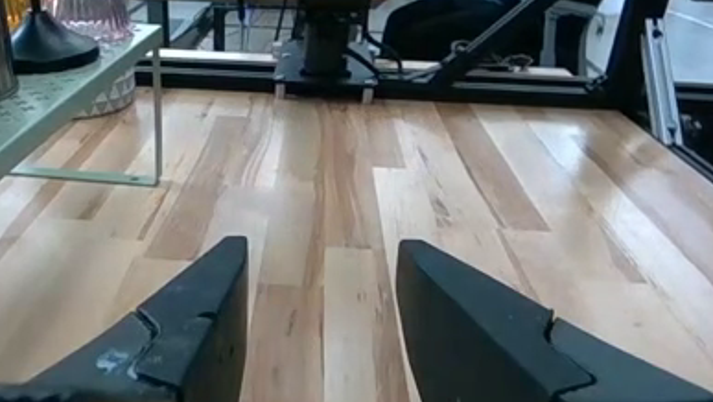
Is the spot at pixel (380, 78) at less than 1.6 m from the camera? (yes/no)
Yes
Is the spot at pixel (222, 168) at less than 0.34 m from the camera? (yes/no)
No
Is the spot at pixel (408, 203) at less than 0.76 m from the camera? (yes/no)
Yes
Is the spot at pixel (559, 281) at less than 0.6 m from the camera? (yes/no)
Yes
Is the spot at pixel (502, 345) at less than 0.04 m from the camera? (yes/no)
No
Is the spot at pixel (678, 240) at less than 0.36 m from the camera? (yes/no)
No
